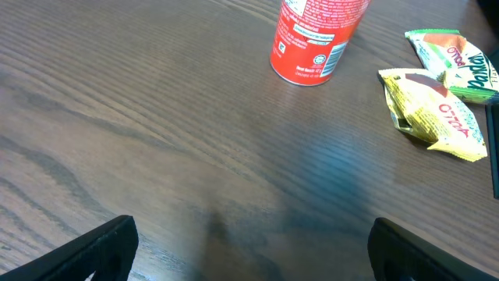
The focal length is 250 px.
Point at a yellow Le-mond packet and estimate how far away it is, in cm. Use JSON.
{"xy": [430, 114], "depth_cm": 20.8}
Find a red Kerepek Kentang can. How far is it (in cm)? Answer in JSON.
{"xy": [317, 23], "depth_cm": 18.8}
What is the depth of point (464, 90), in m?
0.230
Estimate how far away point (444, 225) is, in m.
0.190
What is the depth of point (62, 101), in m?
0.210
